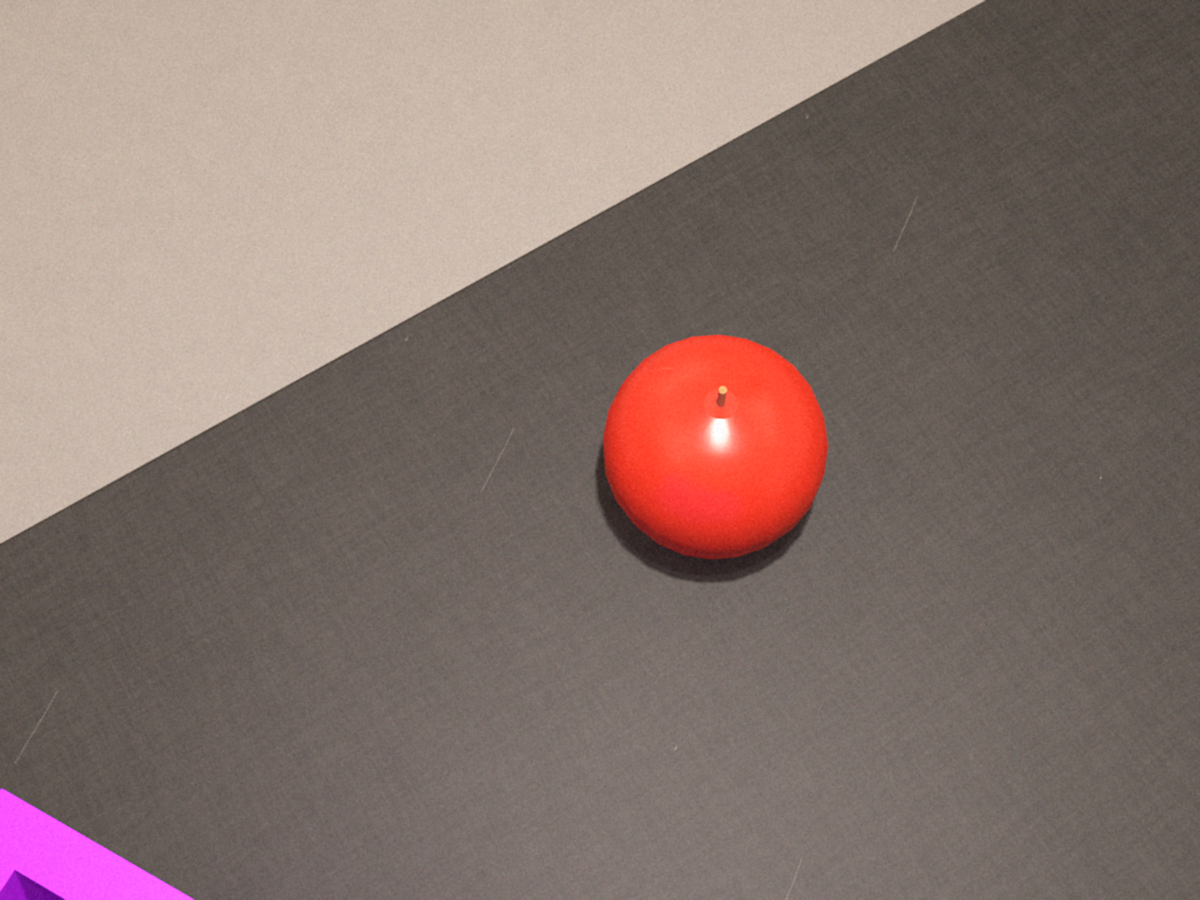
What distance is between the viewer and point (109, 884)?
13.96 inches

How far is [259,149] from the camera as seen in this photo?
1.410 m

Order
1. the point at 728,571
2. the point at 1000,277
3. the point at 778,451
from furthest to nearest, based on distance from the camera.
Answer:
the point at 1000,277 > the point at 728,571 > the point at 778,451

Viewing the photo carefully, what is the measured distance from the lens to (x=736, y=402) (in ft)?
1.674

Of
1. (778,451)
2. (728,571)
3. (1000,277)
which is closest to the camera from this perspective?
(778,451)

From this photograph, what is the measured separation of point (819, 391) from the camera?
586 millimetres

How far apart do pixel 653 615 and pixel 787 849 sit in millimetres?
88

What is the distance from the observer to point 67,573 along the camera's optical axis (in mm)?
562

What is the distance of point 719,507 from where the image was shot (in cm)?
51.0

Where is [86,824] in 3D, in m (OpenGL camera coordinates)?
(-0.164, -0.120, -0.529)

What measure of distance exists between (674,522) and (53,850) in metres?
0.223

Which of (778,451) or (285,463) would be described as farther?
(285,463)

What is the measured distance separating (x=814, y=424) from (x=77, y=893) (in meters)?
0.266

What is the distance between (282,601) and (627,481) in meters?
0.128

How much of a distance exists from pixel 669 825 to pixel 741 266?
20.5 centimetres

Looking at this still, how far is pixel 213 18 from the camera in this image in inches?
57.63

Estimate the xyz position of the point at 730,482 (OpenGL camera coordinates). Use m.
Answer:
(0.040, -0.010, -0.507)

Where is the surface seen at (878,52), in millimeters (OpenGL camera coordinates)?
(243, 347, -1444)

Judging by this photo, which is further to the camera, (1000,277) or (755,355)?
(1000,277)

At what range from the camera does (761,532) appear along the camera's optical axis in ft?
1.709

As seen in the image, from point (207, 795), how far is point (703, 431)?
198 millimetres

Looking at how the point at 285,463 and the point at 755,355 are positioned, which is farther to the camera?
the point at 285,463

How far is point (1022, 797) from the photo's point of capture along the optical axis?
0.529 metres
